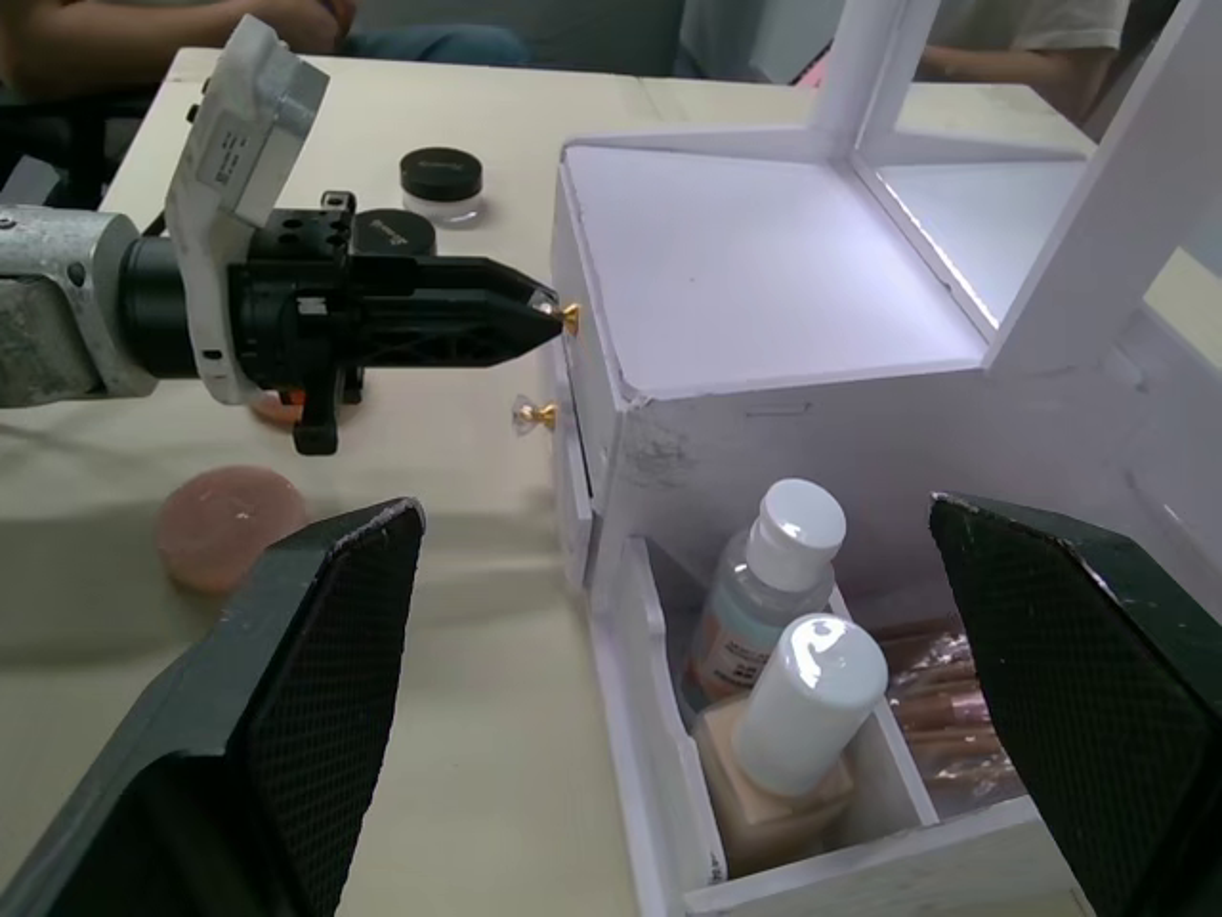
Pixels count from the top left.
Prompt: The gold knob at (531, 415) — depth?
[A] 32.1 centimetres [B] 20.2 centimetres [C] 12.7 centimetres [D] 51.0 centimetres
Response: A

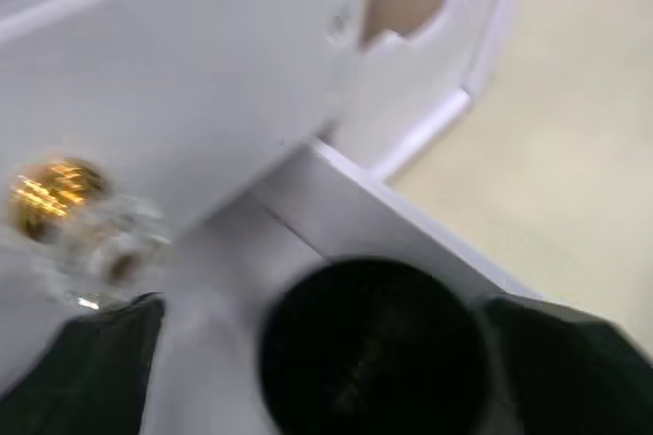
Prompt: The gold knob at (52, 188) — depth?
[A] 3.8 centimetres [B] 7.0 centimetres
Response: B

